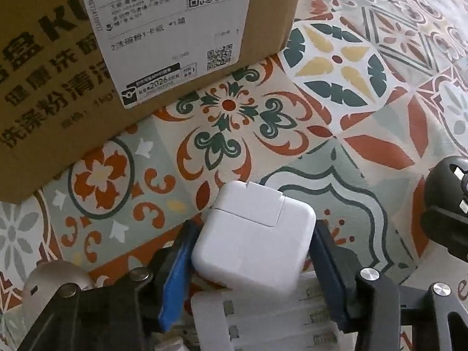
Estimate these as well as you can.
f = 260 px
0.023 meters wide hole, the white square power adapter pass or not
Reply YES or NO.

NO.

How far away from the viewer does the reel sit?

0.102 meters.

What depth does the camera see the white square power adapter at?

0.094 meters.

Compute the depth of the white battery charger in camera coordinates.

0.107 meters.

